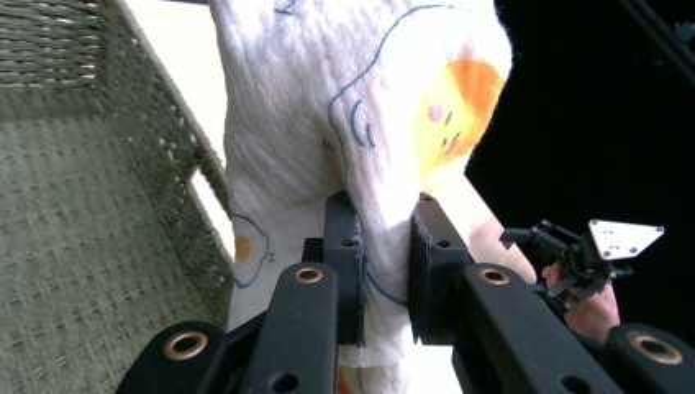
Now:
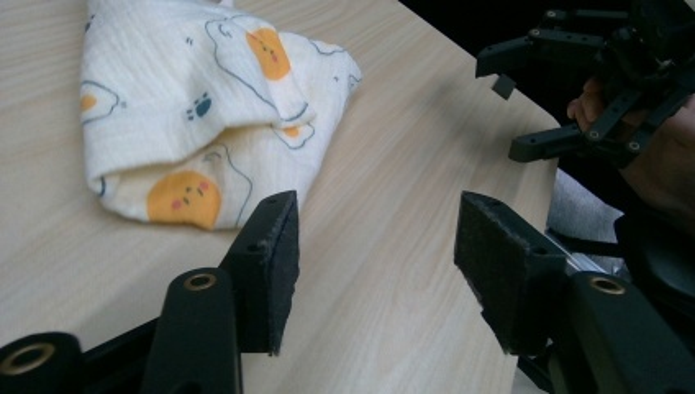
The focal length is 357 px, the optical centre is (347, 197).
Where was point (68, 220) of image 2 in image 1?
hidden
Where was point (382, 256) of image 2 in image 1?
hidden
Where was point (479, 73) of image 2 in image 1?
[501, 238]
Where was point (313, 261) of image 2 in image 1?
[404, 318]
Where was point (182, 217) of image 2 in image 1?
hidden
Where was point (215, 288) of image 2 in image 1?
on the gripper
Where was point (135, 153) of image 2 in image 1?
hidden
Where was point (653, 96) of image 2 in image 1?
[579, 285]
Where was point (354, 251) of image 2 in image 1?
hidden
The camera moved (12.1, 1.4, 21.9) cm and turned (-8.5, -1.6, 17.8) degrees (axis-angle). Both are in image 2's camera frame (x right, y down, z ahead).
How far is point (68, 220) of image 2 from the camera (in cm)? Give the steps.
In image 1: hidden, so can't triangulate
Estimated depth ≈ 15.5 cm
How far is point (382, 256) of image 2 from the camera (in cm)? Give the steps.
In image 1: hidden, so can't triangulate
Estimated depth ≈ 20.9 cm
